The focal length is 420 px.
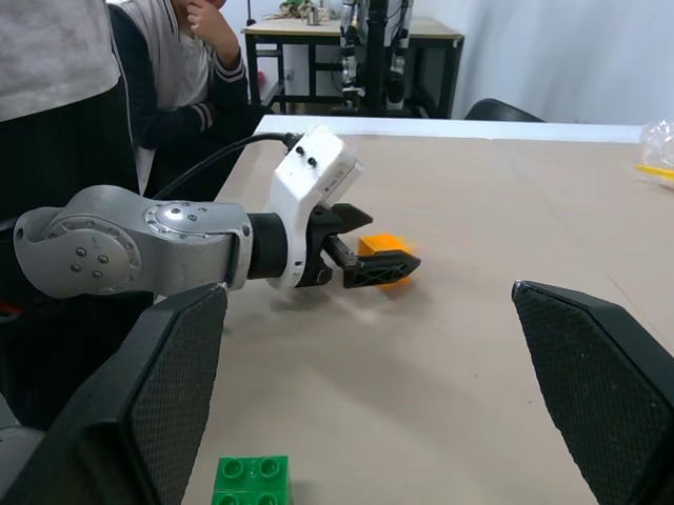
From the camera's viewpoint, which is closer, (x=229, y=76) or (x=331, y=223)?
(x=331, y=223)

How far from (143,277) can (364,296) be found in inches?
6.64

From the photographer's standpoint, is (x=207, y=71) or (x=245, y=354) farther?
(x=207, y=71)

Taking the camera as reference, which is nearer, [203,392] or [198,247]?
[203,392]

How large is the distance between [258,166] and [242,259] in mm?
326

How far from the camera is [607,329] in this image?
0.070 metres

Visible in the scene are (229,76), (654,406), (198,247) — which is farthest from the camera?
(229,76)

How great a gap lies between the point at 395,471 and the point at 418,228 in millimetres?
260

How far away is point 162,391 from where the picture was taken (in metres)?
0.065

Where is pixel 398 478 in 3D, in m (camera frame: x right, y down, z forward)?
(0.035, 0.117, 0.212)

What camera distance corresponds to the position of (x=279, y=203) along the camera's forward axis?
11.42 inches

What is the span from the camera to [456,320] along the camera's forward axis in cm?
31.7

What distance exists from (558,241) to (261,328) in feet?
1.019

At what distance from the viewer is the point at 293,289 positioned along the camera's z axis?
0.340m

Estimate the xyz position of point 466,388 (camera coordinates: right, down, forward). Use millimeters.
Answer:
(85, 87, 262)

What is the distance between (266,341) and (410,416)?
10.9 cm

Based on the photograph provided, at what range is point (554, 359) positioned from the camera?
3.32 inches

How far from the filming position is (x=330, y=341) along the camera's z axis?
29.5cm

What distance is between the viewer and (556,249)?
40.5 centimetres

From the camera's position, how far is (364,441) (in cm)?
23.0

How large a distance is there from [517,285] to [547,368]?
0.020 meters

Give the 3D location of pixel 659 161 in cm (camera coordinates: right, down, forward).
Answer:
(42.5, -11.7, 53.2)

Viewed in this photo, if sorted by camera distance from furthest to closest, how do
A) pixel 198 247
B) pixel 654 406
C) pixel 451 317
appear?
1. pixel 451 317
2. pixel 198 247
3. pixel 654 406
